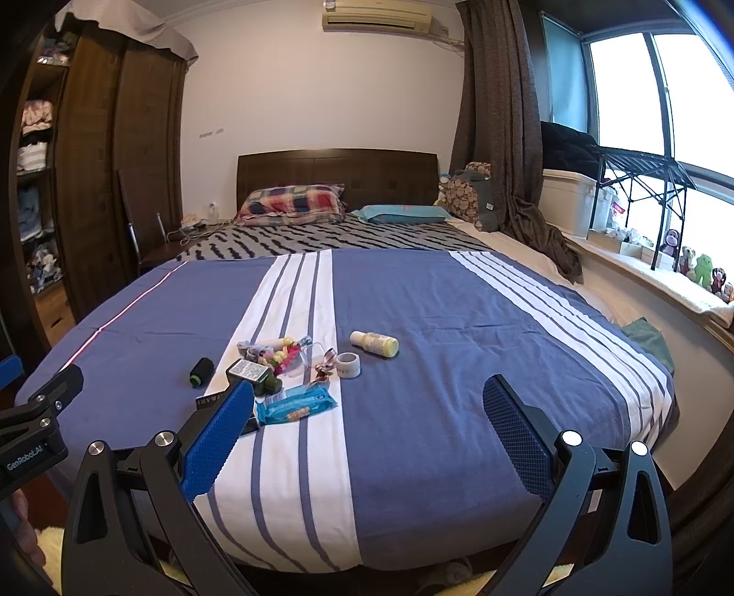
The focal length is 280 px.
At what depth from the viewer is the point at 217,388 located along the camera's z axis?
35.8 centimetres

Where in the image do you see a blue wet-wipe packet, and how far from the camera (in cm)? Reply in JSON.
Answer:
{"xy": [296, 402], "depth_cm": 31.7}

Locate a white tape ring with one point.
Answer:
[348,365]

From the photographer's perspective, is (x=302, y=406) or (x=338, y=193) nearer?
(x=302, y=406)

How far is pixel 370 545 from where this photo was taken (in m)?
0.221

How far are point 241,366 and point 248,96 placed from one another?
215.4 cm

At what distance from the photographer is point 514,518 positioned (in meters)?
0.219

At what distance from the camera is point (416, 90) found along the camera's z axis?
1668mm

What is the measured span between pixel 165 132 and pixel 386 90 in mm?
1706

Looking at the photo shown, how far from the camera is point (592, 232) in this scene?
3.284 ft

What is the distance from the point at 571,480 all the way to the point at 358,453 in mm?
265

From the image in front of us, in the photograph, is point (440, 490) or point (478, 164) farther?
point (478, 164)

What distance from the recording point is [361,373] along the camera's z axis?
39.8cm

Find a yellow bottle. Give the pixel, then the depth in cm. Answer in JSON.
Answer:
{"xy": [376, 343], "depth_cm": 43.3}

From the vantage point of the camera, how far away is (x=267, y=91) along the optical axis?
5.175 feet

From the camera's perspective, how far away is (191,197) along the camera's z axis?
6.058 ft

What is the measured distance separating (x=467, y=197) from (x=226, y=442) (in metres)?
1.845

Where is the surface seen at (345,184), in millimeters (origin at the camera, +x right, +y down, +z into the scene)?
(-148, -834, 1874)

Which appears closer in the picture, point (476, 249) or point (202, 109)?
point (476, 249)

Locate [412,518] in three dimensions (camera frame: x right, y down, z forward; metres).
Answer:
(0.047, 0.224, 0.227)
